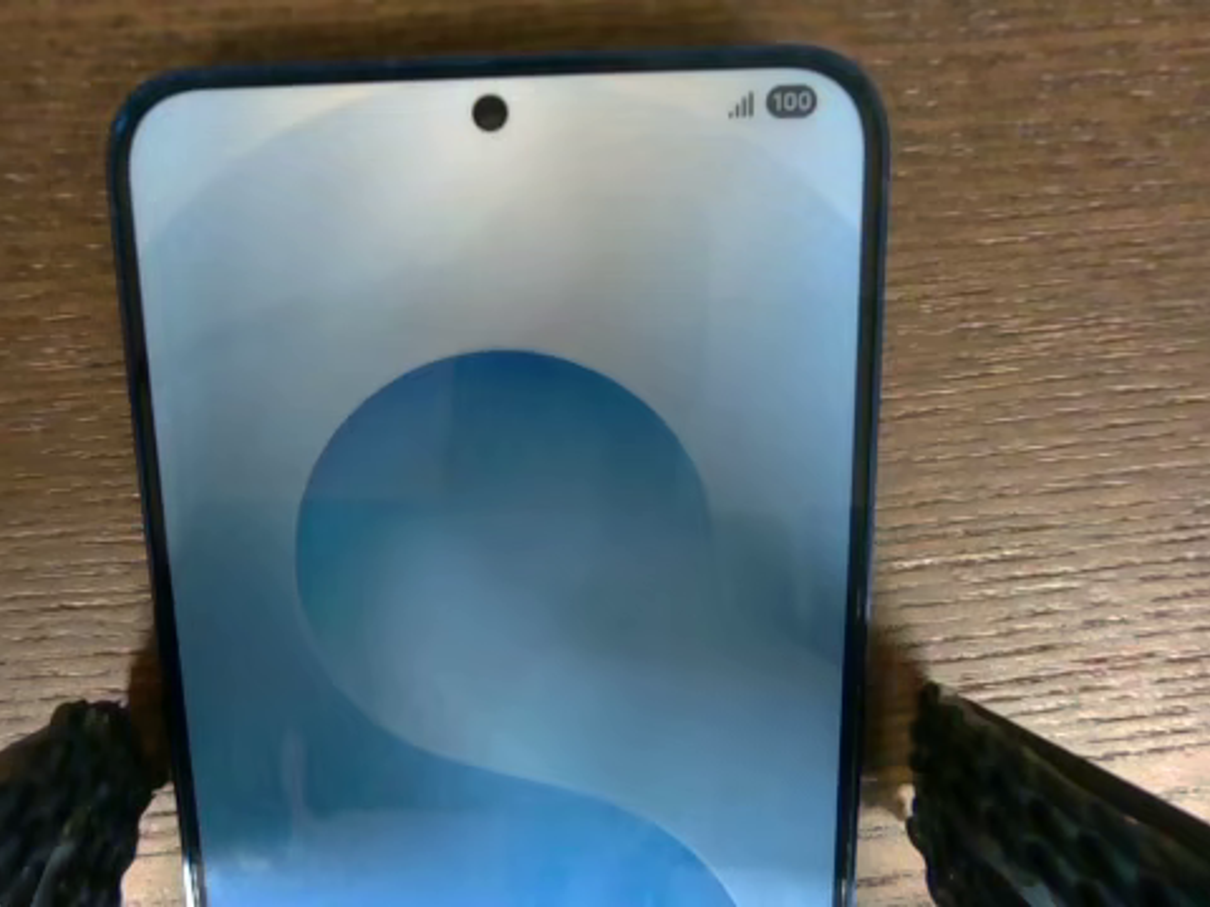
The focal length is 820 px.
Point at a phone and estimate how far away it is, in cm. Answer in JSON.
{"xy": [502, 273], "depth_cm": 8.1}
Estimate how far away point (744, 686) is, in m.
0.09
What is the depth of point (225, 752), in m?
0.09
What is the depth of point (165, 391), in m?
0.08
